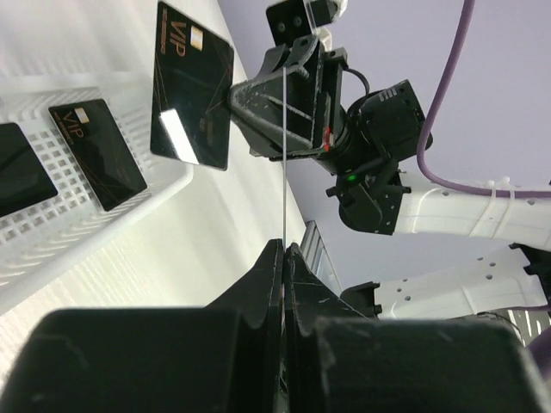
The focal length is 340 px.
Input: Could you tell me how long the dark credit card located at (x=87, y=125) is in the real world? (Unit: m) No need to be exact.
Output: about 0.08m
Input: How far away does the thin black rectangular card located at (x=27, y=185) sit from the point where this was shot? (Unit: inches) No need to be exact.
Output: about 9in
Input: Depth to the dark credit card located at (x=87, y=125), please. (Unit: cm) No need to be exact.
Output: about 27cm
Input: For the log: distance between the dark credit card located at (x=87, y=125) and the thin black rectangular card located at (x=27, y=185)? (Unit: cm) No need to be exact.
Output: about 7cm
